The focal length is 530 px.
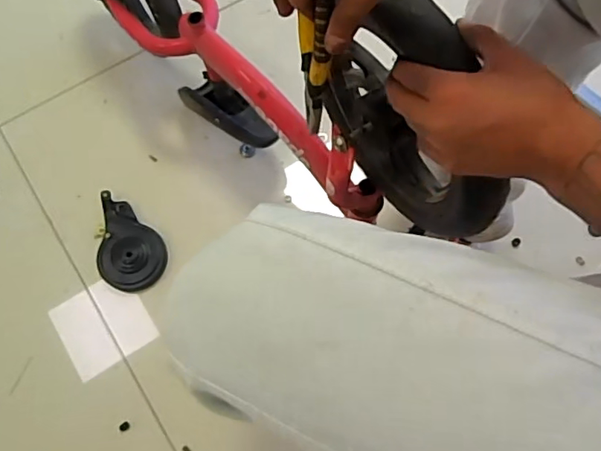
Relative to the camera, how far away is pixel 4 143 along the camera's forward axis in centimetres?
92.6

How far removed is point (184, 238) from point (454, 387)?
2.276ft

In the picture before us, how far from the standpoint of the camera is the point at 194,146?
0.926 metres

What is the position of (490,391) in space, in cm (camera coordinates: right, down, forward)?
(8.6, 7.5, 24.0)

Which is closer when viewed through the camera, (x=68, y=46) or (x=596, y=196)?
(x=596, y=196)

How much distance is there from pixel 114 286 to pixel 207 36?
40.3 cm

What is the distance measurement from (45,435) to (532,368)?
731mm

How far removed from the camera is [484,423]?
237mm

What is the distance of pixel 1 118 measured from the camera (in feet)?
3.071

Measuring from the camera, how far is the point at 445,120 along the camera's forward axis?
0.343m

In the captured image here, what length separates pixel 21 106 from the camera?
94.1 centimetres

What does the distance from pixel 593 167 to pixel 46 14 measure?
994 millimetres

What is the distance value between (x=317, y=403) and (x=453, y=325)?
0.074 meters

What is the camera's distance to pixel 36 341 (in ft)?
2.677

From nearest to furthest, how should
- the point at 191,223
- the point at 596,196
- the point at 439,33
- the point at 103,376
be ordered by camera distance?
the point at 596,196 < the point at 439,33 < the point at 103,376 < the point at 191,223

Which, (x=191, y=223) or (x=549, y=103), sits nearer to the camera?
(x=549, y=103)

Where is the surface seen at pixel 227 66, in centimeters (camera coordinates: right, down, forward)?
(-9.9, -21.8, 73.0)

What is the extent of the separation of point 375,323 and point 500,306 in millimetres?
65

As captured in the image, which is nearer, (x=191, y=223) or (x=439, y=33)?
(x=439, y=33)

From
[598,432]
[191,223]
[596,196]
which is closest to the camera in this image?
[598,432]

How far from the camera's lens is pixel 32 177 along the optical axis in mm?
909

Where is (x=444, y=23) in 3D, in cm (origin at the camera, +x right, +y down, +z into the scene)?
(10.2, -14.3, 37.3)

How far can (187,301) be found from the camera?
270 millimetres
